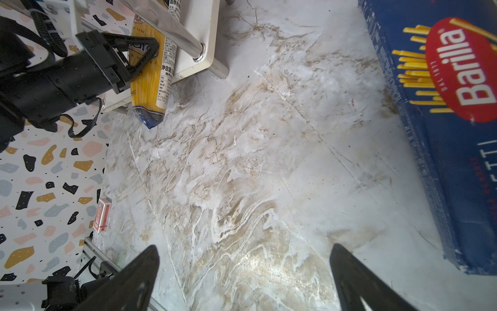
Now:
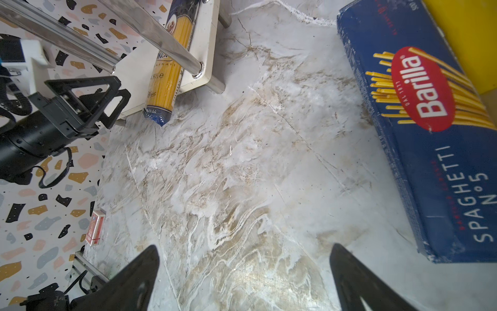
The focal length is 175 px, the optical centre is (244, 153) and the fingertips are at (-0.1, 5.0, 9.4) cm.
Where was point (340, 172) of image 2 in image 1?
[355, 166]
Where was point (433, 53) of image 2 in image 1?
[482, 25]
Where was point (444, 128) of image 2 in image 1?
[491, 119]
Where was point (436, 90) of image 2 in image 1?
[483, 71]
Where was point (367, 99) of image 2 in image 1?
[393, 84]
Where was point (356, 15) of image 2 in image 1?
out of view
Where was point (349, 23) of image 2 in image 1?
out of view
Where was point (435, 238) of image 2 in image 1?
[470, 247]
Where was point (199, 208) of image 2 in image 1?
[202, 199]
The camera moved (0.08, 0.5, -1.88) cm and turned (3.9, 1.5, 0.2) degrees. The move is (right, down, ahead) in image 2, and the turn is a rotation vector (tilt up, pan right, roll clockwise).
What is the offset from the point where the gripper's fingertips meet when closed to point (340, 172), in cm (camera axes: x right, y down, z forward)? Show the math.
In image 1: (355, 166)
Lens distortion: small
Corrected for the turn = (355, 166) rotated by (-3.9, -1.5, -0.2) degrees = (350, 177)
Parallax in x = 350 − 340 = 10 px
Pixels from centre = 350 − 244 = 106 px
Depth = (focal length × move right − pixels from centre × move ahead) / parallax = (175 × 0.08 − 106 × (-1.88)) / 10 = (14 − (-199.28)) / 10 = 213.28 / 10 = 21.3 cm
Right of the camera = (x − centre x) × depth / focal length = (340 − 244) × 21.3 / 175 = 11.7 cm
Down from the camera = (y − centre y) × depth / focal length = (172 − 153) × 21.3 / 175 = 2.3 cm
From the fingertips = (right, down, depth) − fingertips = (11.7, 2.3, 21.3) − (-0.1, 5.0, 9.4) = (11.8, -2.7, 11.9) cm
Between the fingers? no
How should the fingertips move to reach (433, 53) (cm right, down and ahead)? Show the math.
In image 1: (482, 25)
Lens distortion: small
Corrected for the turn = (482, 25) rotated by (-3.9, -1.5, -0.2) degrees = (459, 45)
Parallax in x = 459 − 433 = 26 px
Pixels from centre = 459 − 244 = 215 px
Depth = (focal length × move right − pixels from centre × move ahead) / parallax = (175 × 0.08 − 215 × (-1.88)) / 26 = (14 − (-404.2)) / 26 = 418.2 / 26 = 16.1 cm
Right of the camera ≈ 17.4 cm
Down from the camera ≈ -8.7 cm
From the fingertips = (right, down, depth) − fingertips = (17.4, -8.7, 16.1) − (-0.1, 5.0, 9.4) = (17.5, -13.7, 6.7) cm
Between the fingers? no
